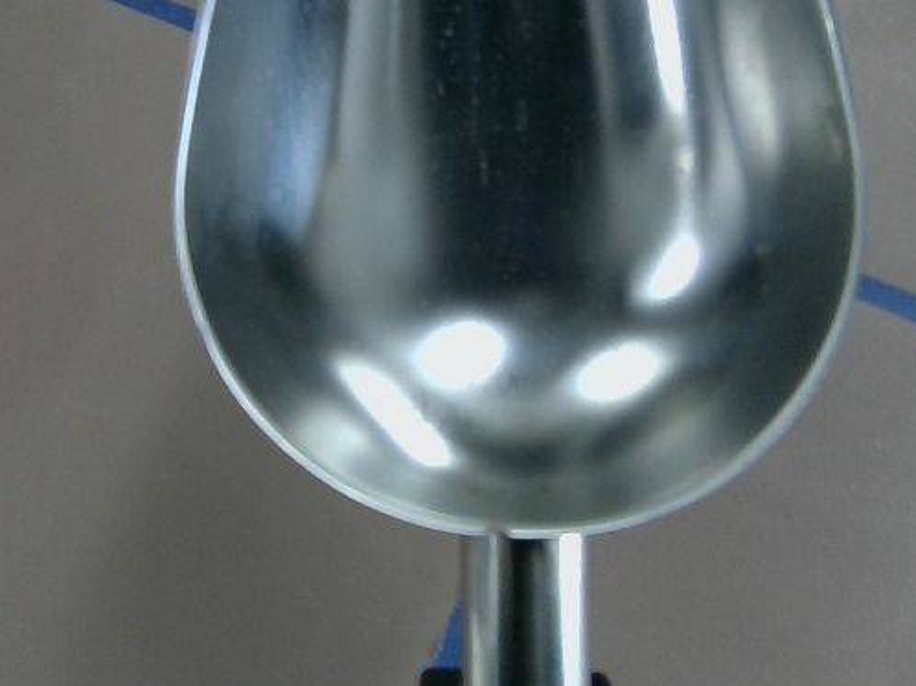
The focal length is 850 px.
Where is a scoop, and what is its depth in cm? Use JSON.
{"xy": [517, 190], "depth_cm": 10.4}
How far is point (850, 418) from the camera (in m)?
0.306
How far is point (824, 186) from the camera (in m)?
0.102
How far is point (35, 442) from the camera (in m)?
0.327
